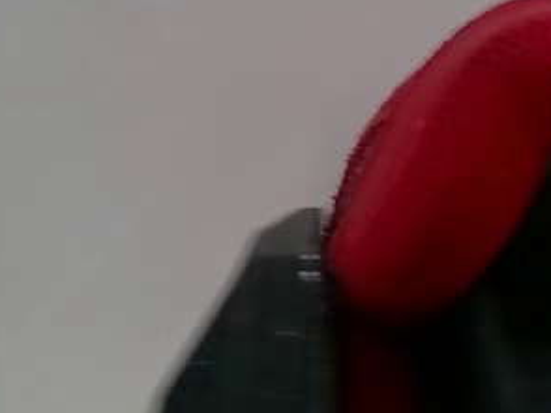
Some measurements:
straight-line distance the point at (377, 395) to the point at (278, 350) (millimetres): 12
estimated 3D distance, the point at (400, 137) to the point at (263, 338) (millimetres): 21
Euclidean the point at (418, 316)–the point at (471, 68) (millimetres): 22
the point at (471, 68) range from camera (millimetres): 61
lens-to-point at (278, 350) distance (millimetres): 62
